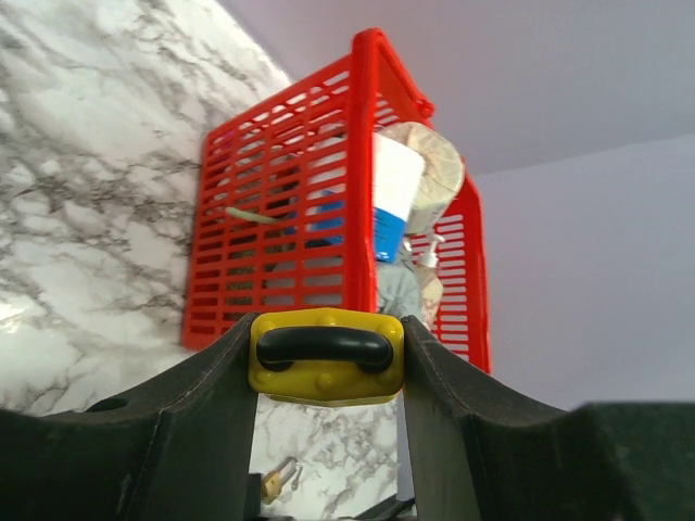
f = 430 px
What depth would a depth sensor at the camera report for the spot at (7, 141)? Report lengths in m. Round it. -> about 0.33 m
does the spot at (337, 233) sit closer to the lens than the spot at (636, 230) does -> yep
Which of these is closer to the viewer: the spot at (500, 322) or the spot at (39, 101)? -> the spot at (39, 101)
